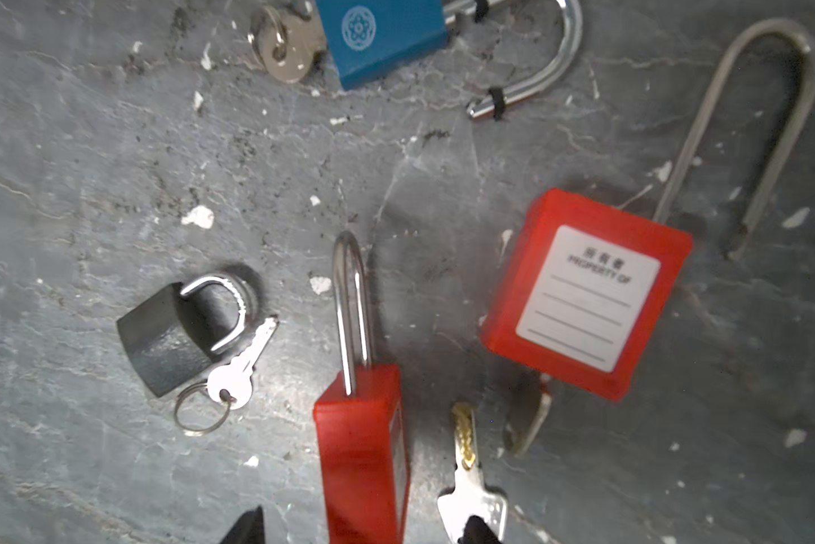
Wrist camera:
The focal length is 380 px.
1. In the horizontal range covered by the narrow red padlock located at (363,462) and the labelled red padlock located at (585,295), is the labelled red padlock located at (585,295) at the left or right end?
Right
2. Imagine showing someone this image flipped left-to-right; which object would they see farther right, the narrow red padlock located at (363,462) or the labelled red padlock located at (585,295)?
The narrow red padlock
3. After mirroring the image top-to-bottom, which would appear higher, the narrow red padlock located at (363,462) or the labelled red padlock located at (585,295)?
The narrow red padlock
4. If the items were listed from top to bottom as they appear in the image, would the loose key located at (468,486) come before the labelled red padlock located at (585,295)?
No
